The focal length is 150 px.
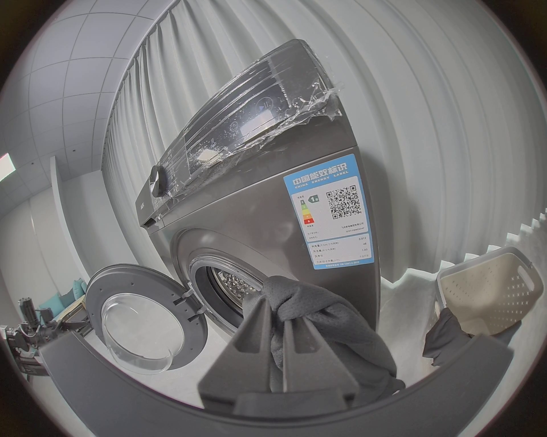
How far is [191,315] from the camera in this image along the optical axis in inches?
15.21

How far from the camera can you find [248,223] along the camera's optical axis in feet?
0.60

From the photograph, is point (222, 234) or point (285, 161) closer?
point (285, 161)

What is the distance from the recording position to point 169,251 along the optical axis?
1.177ft

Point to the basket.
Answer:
(489, 290)

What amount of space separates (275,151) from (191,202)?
16.0 cm

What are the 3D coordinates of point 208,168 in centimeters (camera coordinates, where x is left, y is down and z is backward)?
(7.9, -6.0, -16.6)

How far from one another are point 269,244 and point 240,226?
46 mm

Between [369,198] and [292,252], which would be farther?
[292,252]

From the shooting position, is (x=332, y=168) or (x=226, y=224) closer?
(x=332, y=168)

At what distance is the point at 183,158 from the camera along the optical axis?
0.619 ft

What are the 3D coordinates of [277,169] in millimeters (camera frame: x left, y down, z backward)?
(-4, -47, -140)

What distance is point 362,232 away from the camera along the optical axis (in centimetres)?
13.0

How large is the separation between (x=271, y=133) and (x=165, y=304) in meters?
0.54

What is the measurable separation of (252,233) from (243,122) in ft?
0.42

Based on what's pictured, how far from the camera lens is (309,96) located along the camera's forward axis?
0.10 metres

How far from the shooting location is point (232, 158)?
150 millimetres

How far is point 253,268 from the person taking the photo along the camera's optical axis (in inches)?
9.07
